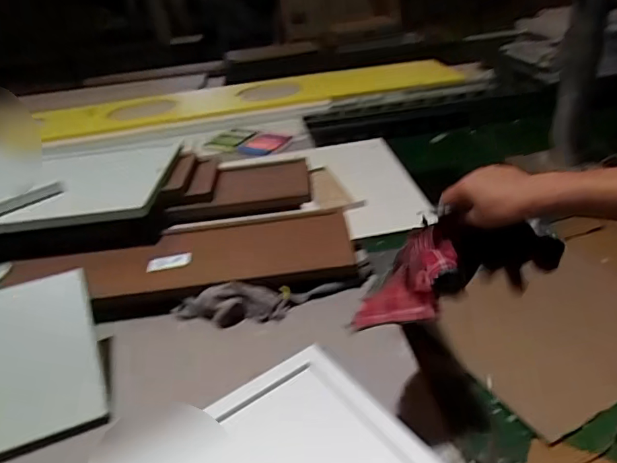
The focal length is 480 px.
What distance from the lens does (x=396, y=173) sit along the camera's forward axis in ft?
4.113

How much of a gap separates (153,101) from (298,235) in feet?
3.064

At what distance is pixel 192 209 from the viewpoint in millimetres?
1093

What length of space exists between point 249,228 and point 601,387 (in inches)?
83.50

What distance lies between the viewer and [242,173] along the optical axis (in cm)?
121.7

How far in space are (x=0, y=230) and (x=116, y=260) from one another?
0.717 feet

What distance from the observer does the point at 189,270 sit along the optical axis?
37.86 inches

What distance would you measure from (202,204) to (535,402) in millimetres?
2056

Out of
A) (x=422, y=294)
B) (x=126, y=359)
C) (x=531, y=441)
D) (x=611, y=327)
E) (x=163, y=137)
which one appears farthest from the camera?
(x=611, y=327)

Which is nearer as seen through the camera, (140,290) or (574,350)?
(140,290)

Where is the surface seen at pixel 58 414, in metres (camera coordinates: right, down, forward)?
(-0.353, 0.259, 0.701)

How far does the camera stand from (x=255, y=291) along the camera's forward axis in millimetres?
891

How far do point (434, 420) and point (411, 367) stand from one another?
0.280ft

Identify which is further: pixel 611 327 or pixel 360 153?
pixel 611 327

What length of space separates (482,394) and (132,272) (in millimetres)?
1171

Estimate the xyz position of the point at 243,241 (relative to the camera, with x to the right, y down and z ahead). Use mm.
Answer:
(-139, 23, 1046)

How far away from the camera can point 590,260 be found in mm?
1930

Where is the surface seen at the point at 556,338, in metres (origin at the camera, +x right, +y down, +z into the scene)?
(1.167, 0.503, 2.177)

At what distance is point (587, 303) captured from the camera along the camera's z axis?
2068 millimetres

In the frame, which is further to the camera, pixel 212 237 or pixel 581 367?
pixel 581 367

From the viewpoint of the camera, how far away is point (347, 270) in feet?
3.029

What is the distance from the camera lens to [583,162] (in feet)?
6.952

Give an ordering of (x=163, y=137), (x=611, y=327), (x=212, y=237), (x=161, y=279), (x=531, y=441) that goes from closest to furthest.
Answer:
(x=161, y=279), (x=212, y=237), (x=531, y=441), (x=163, y=137), (x=611, y=327)
